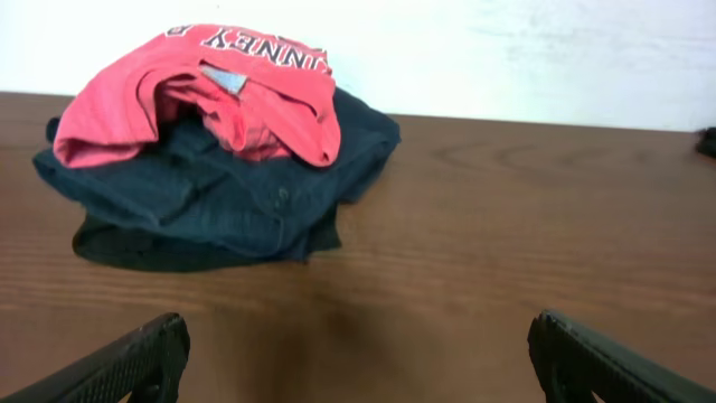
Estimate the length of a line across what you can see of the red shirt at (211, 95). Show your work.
True span ≈ 20.3 cm
Edge pixels: (76, 96), (331, 95)
Apparent span = √((331 - 76)² + (96 - 95)²) = 255 px
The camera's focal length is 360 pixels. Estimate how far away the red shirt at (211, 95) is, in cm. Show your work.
Depth = focal length × true span / apparent span = 360 × 20.3 / 255 = 28.7 cm
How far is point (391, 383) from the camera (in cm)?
30.3
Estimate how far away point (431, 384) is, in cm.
30.5
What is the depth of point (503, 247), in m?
0.418
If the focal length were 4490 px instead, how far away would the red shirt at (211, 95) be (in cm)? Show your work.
Depth = focal length × true span / apparent span = 4490 × 20.3 / 255 = 357.4 cm
